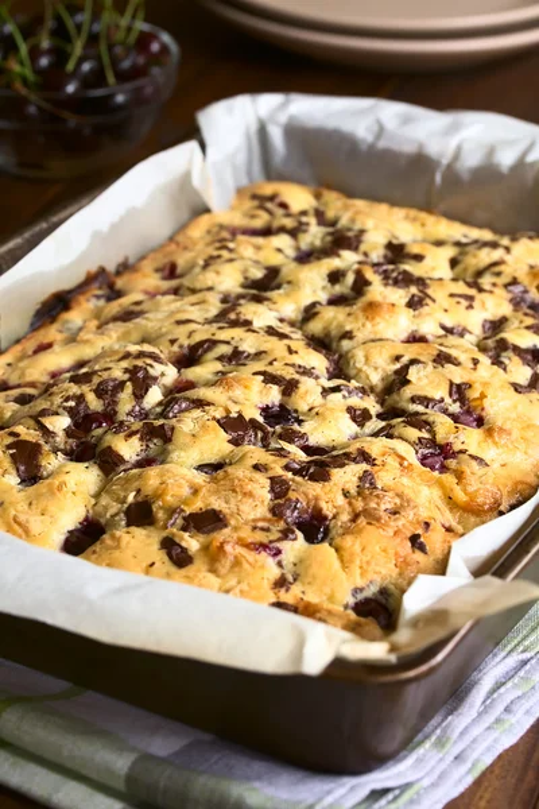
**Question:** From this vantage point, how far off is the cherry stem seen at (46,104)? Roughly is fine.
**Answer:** 87 cm

